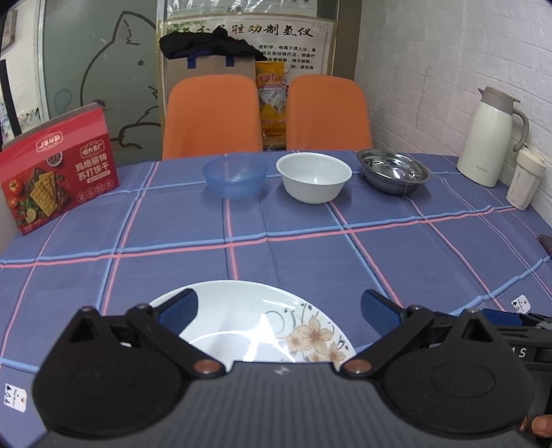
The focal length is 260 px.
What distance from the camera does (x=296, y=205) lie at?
15.16 inches

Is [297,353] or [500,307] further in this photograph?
[500,307]

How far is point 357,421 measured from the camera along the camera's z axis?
0.135 ft

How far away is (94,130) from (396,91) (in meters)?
1.138

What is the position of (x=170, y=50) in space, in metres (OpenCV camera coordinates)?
(-0.520, -0.818, 0.875)

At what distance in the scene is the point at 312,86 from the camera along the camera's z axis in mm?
905

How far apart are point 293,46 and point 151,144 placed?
0.991 m

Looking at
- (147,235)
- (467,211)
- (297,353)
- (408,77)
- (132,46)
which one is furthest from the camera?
(132,46)

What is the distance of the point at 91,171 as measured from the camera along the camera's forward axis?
0.352m

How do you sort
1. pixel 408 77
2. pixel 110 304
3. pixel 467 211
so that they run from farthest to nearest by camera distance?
pixel 408 77
pixel 467 211
pixel 110 304

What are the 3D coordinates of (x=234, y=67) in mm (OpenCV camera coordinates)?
(-235, -750, 1003)

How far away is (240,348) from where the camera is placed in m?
0.193

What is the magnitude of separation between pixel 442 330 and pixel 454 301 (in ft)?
0.731

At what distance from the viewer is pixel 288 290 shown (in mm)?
258

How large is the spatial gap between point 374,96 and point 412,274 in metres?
1.175

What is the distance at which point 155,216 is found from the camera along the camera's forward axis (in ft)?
1.128

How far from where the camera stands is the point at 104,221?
1.074 ft

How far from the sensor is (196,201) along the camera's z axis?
1.240 feet

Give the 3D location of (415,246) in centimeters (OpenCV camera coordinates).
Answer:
(17.9, 2.4, 32.2)

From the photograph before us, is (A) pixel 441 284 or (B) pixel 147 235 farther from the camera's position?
(B) pixel 147 235

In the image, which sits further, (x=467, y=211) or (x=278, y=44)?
(x=278, y=44)

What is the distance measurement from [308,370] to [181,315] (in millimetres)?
78

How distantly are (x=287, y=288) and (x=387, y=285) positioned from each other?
112mm
